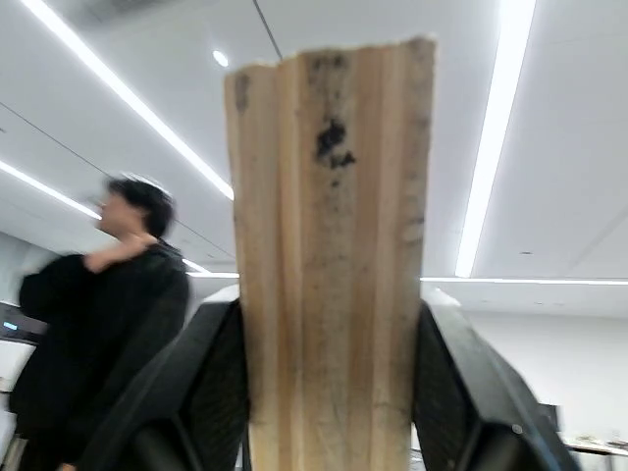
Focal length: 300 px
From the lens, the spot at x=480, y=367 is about 57 millimetres away.
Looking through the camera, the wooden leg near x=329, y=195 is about 67 millimetres away.
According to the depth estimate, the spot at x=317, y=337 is 74 millimetres from the camera.
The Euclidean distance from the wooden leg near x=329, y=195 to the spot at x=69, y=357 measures 1142 millimetres.
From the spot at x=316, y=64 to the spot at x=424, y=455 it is 89 millimetres.
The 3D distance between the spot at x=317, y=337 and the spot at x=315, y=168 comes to 41 millimetres.
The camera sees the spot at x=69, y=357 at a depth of 872 millimetres.
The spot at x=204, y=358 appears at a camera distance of 60 millimetres.
